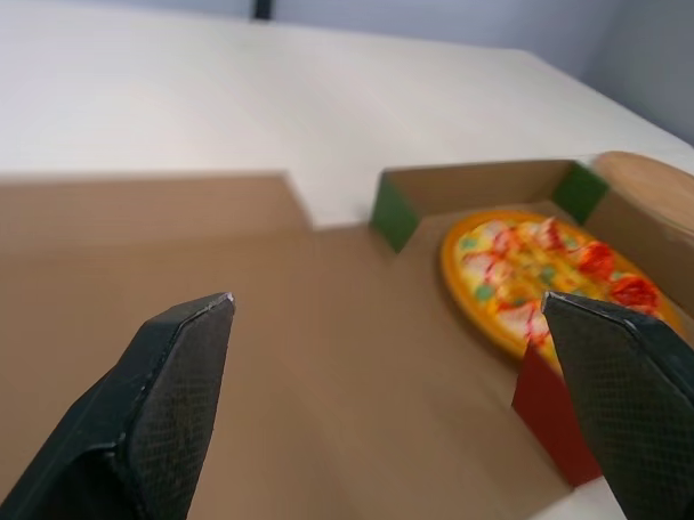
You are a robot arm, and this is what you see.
Pixel <563, 308> is how far from the camera (cm)? No need to be exact.
Answer:
About 9 cm.
Pixel <551, 307> is how far from the camera (cm)? No need to be exact.
Answer:
About 10 cm.
Pixel <160, 347> is how far from the camera (cm)? No need to be exact.
Answer:
About 7 cm.
Pixel <467, 494> is how far from the camera (cm)? No need to be exact.
Answer:
About 20 cm.
